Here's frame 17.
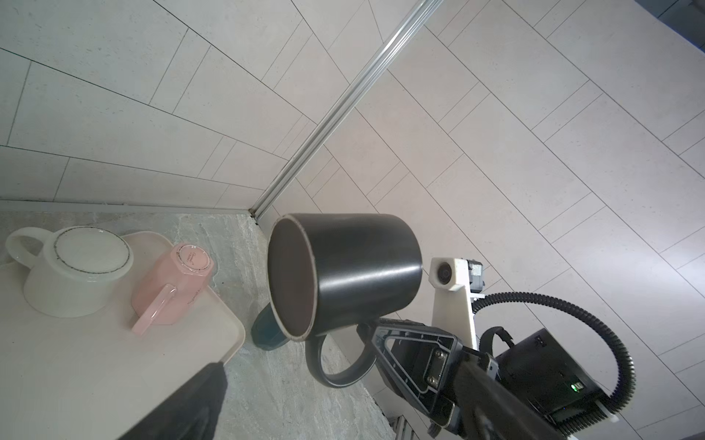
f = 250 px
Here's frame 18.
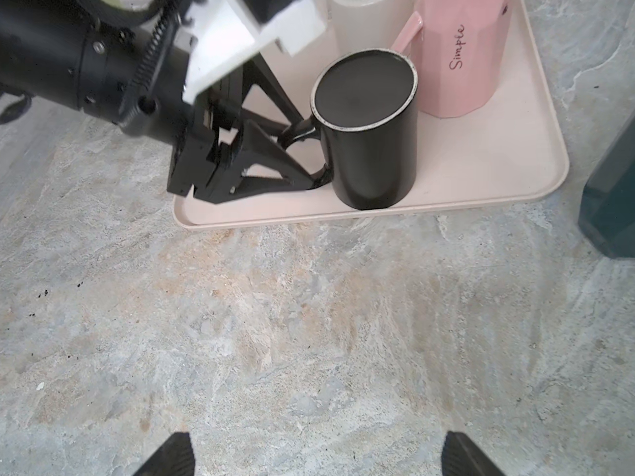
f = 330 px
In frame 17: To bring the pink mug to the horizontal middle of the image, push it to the right.
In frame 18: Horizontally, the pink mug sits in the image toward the right.
